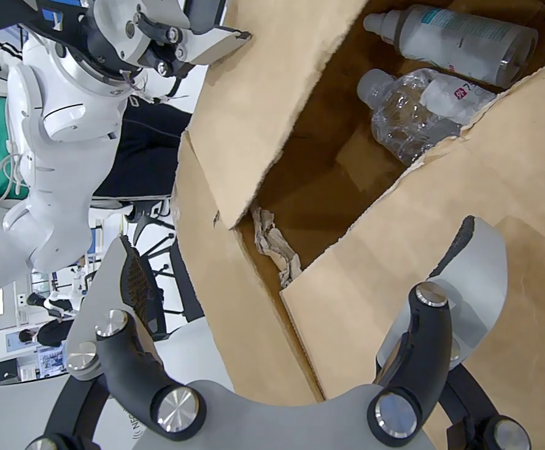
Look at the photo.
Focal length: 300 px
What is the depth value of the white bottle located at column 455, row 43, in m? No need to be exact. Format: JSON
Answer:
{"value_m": 0.19}
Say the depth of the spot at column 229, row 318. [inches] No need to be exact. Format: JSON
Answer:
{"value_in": 10}
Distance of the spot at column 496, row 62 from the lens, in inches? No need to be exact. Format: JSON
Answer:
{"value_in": 7}
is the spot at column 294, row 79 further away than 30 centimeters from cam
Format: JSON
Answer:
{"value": false}
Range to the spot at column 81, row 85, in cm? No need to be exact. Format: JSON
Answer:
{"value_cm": 27}
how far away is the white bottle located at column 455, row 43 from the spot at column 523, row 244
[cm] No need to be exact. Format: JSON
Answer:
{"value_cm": 17}
